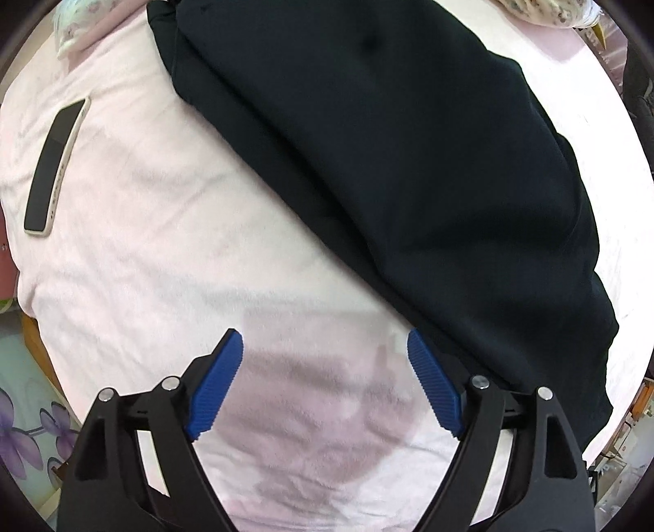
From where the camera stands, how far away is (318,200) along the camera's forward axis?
12.8 centimetres

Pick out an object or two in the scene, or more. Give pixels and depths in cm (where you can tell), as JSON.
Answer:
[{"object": "black pants", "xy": [408, 163]}, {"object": "pink blanket", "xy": [135, 262], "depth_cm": 12.2}]

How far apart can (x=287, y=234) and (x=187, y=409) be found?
0.317 ft

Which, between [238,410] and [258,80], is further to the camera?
[238,410]

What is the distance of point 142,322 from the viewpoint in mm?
123

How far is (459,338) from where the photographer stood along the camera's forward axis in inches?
5.09

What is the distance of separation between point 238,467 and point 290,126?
0.230 m

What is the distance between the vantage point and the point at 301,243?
0.133 m

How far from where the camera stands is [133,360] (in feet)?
0.398

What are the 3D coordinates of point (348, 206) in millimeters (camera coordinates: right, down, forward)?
(11, -31, 123)

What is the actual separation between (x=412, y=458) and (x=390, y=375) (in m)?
0.088

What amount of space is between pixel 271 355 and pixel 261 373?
0.014 metres

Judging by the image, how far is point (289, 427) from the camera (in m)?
0.137

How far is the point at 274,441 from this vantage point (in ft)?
0.449

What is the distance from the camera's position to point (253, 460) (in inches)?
5.39

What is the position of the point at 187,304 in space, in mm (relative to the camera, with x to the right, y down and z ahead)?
(-80, 21, 127)
